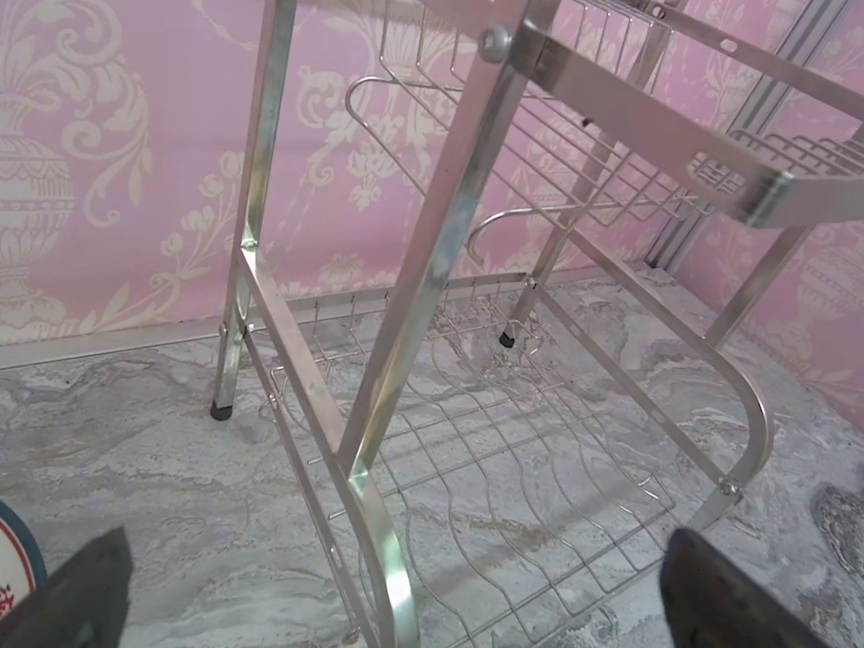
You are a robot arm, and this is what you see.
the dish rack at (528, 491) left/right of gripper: Right.
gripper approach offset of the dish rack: 255 millimeters.
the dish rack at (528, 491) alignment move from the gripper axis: 110 millimeters right and 284 millimeters down.
